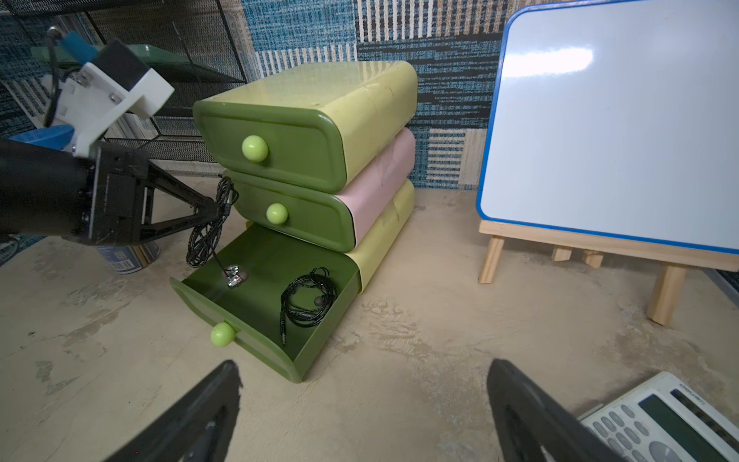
[request] how far forward must the claw go to be level with the whiteboard @ (620, 132)
In centimeters, please.
[reply] About 21.2 cm along the axis.
[request] Sideways distance, fingertips to the whiteboard @ (620, 132)? In centimeters, please.
[reply] I'd say 25.4 cm to the right.
